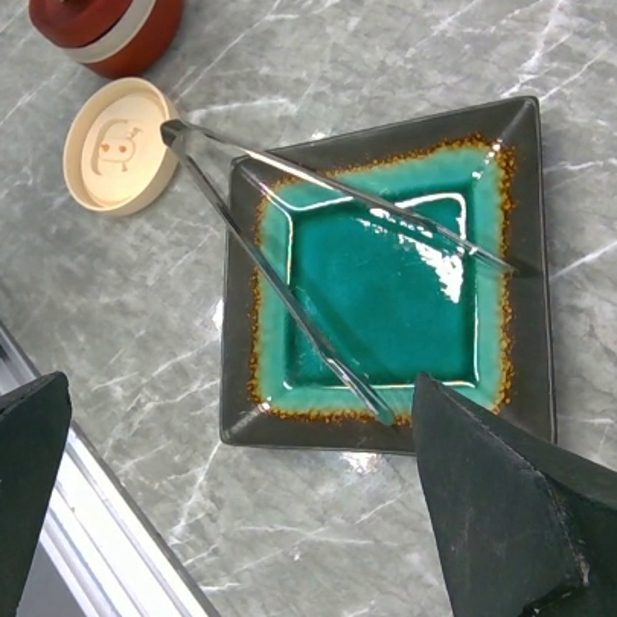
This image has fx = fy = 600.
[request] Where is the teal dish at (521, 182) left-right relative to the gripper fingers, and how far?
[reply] right: 6.0 inches
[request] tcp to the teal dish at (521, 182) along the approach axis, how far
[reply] about 7.6 inches
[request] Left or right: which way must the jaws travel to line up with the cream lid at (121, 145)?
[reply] left
